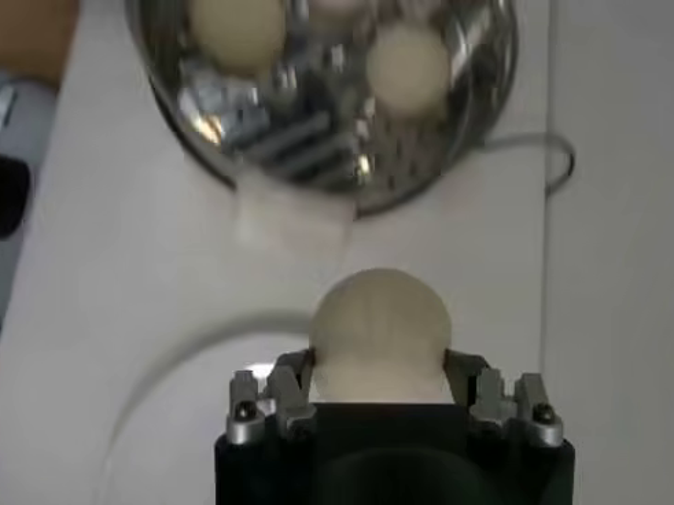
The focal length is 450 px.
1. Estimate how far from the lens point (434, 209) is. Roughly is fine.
Roughly 55cm.
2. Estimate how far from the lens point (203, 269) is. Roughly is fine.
Roughly 49cm.
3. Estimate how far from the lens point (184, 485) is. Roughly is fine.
Roughly 45cm.
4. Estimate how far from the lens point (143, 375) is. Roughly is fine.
Roughly 47cm.
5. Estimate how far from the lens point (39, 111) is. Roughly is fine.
Roughly 100cm.
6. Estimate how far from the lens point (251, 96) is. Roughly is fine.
Roughly 38cm.
